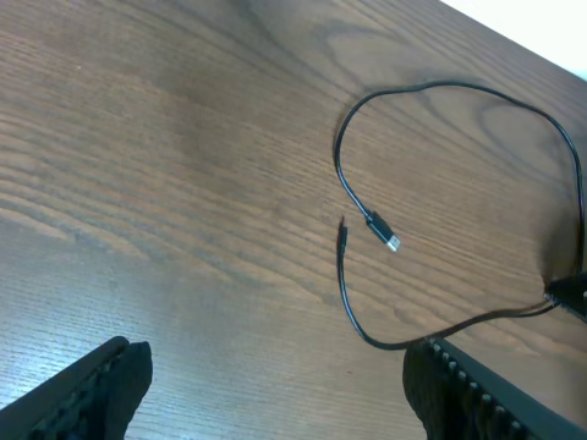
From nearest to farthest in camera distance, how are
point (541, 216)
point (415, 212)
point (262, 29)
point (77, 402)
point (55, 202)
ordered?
point (77, 402)
point (55, 202)
point (262, 29)
point (415, 212)
point (541, 216)

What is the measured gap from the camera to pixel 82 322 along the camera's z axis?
0.31 metres

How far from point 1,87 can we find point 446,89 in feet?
1.38

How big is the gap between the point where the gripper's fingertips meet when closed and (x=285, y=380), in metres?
0.29

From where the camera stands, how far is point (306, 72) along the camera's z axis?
383 millimetres

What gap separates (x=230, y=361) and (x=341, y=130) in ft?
0.79

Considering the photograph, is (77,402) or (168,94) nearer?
(77,402)

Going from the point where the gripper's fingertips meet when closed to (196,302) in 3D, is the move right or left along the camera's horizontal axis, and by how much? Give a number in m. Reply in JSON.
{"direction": "left", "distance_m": 0.079}

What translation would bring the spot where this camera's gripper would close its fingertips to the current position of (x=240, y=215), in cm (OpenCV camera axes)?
(-4.3, -3.8, 25.9)

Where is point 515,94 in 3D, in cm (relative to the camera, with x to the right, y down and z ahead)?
(26.2, -14.8, 47.5)

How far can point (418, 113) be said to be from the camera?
1.398 feet

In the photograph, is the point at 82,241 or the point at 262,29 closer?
the point at 82,241

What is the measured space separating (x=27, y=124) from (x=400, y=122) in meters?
0.34

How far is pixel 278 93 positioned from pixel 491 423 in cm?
34.4

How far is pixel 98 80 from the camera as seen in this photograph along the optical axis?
318 millimetres

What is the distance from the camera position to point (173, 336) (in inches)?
12.95

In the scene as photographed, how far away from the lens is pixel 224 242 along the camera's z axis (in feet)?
1.14

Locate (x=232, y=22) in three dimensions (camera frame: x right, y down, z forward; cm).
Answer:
(-5.6, -18.1, 36.0)

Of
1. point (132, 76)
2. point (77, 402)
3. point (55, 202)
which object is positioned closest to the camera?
point (77, 402)

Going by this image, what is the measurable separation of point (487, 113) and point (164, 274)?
392 mm

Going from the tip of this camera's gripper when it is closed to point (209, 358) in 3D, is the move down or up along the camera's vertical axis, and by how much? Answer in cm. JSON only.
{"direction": "down", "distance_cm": 8.6}

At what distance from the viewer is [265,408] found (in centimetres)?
35.4

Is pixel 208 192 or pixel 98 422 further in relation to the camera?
pixel 208 192

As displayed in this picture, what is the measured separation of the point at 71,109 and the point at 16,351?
0.19 m

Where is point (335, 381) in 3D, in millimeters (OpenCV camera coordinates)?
(40, 154, 378)

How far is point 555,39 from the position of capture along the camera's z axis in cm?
46.3

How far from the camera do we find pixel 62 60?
0.31 metres
